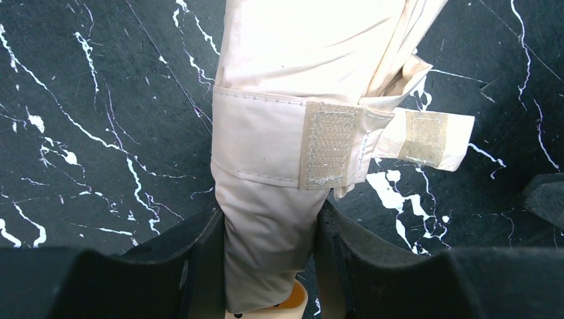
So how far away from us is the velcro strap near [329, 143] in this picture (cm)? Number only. 10
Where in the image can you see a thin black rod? No thin black rod in view
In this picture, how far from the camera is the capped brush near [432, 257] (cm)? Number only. Can't see any capped brush
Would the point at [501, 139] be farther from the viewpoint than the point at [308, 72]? Yep
